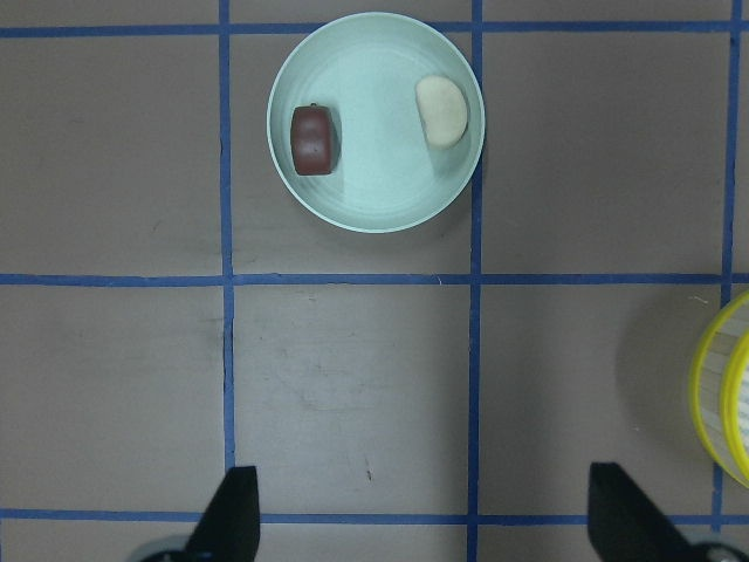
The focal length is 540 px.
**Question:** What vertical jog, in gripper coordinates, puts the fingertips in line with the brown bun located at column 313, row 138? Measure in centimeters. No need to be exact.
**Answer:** up: 15 centimeters

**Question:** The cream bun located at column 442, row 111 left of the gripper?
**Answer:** no

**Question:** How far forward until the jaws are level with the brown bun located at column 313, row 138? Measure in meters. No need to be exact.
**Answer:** 0.34 meters

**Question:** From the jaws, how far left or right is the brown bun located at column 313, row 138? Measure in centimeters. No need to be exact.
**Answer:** left: 7 centimeters

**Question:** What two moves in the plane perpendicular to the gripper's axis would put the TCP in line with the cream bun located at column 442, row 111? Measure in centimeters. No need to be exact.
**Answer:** right: 4 centimeters, up: 17 centimeters

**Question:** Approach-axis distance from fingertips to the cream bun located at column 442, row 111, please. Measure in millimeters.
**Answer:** 336 millimeters

